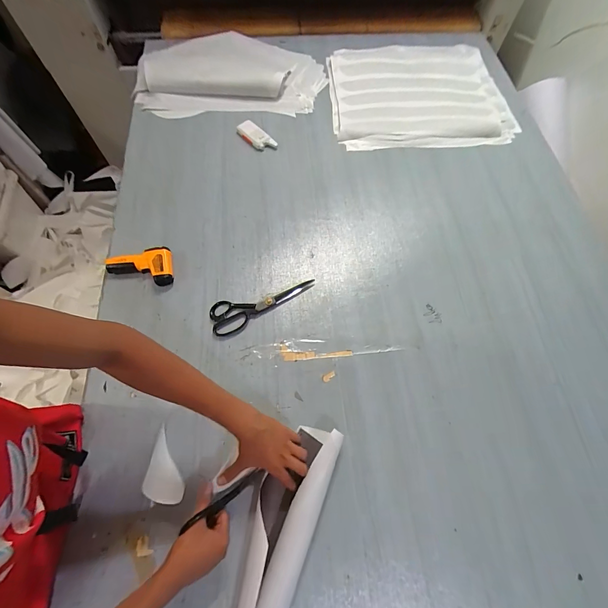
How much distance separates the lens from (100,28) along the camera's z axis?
111.2 centimetres

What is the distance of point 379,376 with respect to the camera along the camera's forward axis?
681mm

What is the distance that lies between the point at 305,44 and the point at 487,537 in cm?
151.0

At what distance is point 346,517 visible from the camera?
1.968 feet

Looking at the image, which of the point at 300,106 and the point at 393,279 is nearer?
the point at 393,279

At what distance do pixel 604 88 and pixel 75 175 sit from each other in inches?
85.90

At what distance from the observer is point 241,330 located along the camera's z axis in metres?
0.702

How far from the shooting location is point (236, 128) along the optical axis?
3.109ft

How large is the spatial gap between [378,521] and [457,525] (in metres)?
0.139

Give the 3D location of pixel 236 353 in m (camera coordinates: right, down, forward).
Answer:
(-0.142, 0.105, 0.684)

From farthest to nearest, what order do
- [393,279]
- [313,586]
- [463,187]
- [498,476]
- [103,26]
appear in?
[103,26]
[463,187]
[393,279]
[498,476]
[313,586]

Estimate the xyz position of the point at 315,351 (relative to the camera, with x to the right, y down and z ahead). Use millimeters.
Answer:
(25, 102, 695)

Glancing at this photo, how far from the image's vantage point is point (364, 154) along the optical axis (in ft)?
3.156

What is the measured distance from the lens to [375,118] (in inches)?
38.54

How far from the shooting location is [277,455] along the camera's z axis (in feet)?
1.764

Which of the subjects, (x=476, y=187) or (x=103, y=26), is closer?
(x=476, y=187)

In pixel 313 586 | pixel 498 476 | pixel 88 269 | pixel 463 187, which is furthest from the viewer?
pixel 88 269

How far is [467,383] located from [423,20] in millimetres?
1257

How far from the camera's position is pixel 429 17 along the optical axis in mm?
1153

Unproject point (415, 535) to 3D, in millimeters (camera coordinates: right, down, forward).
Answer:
(199, 414, 580)

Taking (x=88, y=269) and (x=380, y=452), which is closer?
(x=380, y=452)

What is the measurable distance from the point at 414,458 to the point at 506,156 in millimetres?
935

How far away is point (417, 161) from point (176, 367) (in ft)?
2.841
